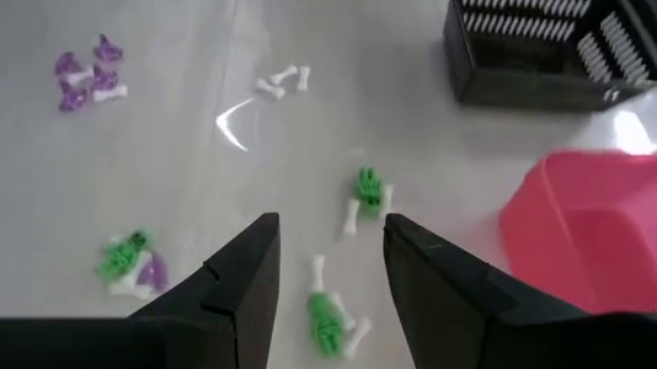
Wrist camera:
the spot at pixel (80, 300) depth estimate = 22.6 cm.
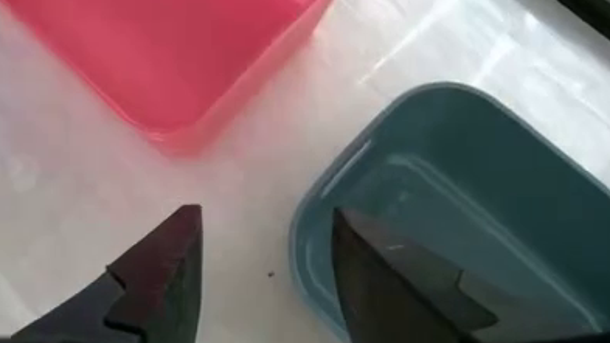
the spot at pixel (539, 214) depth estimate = 22.6 cm.
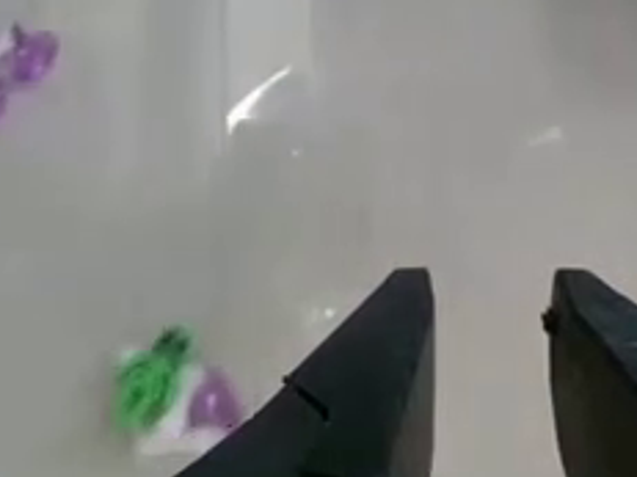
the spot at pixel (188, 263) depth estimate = 31.0 cm.
